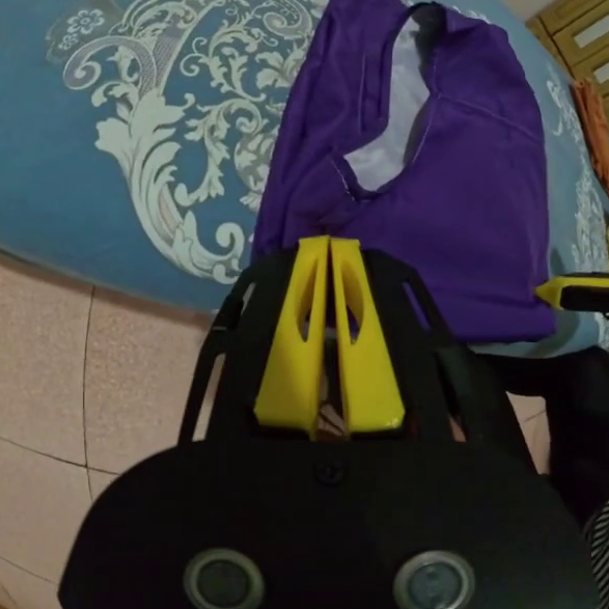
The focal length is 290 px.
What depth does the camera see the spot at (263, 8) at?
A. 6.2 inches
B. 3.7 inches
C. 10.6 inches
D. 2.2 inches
C

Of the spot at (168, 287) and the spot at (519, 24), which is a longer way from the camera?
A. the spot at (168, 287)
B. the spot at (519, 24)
B

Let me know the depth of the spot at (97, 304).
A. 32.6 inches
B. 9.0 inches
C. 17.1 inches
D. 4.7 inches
A

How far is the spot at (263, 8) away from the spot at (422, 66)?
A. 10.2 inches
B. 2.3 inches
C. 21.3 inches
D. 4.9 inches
A

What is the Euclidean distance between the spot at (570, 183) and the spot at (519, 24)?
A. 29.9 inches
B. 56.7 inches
A

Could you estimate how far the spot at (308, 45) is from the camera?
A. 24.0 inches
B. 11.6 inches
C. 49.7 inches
B

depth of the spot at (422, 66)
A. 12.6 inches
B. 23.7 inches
A

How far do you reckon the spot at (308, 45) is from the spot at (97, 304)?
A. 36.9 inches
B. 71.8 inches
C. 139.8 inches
A

